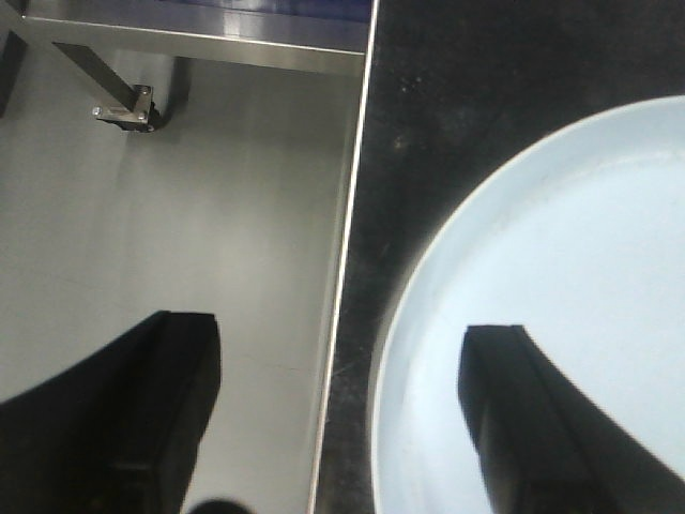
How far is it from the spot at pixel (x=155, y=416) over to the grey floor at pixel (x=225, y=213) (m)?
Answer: 0.949
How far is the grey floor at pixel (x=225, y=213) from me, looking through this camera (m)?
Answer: 1.017
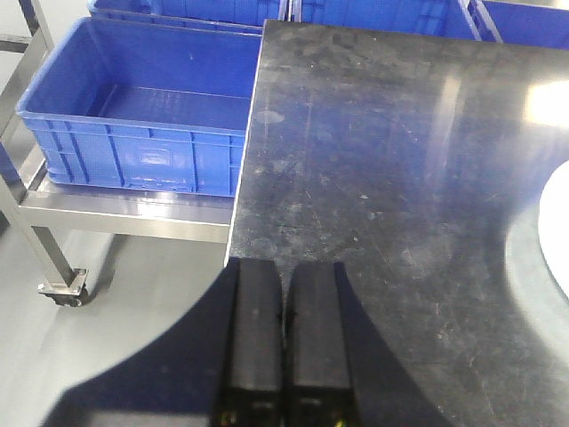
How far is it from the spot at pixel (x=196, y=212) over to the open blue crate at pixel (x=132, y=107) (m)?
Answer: 0.348
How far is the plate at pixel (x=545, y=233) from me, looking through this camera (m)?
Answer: 0.310
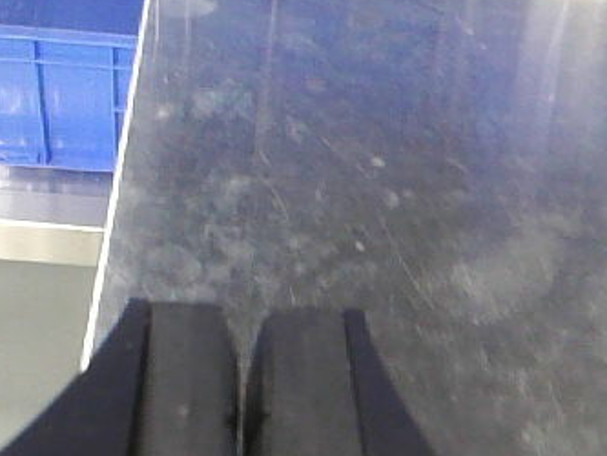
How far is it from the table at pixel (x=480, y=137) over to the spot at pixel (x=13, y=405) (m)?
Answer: 0.927
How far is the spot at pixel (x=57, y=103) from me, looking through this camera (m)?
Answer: 0.767
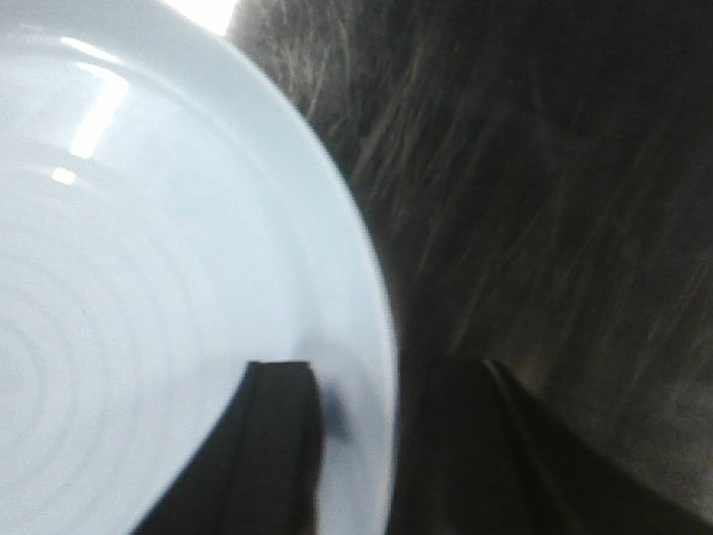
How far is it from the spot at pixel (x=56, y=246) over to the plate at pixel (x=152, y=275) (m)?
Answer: 0.028
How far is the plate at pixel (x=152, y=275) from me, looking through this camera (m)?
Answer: 0.190
